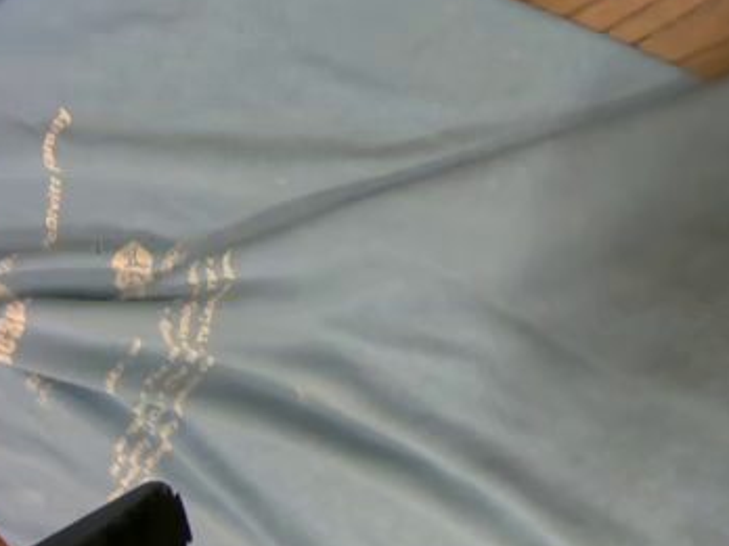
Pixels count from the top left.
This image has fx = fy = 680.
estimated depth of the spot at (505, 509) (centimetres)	28
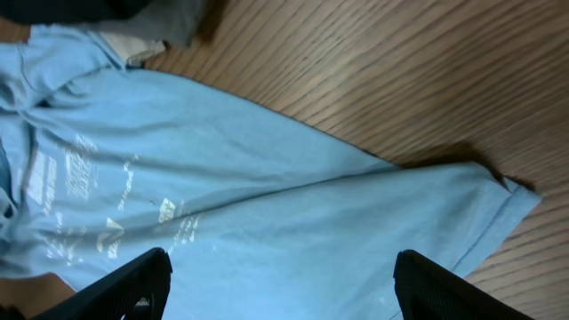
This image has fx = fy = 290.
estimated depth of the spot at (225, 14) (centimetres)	24
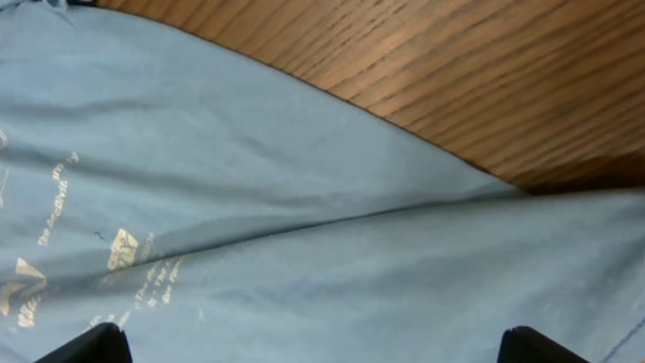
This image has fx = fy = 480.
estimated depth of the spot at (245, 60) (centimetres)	25
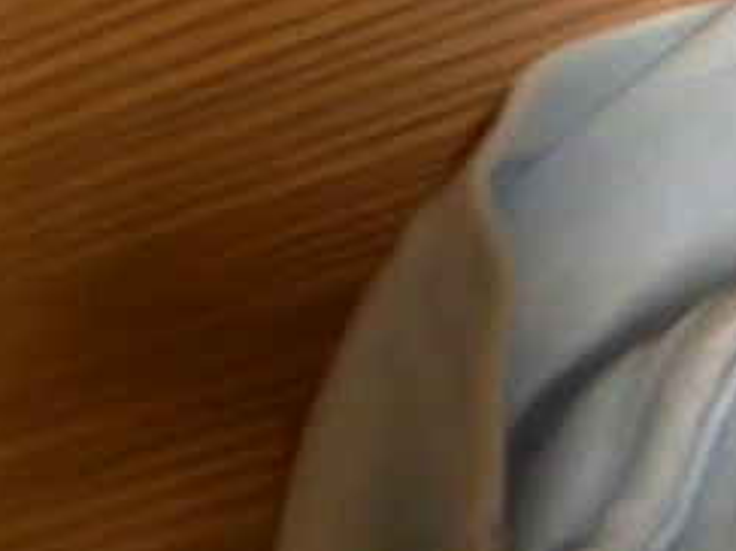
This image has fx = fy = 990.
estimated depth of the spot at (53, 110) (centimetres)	14
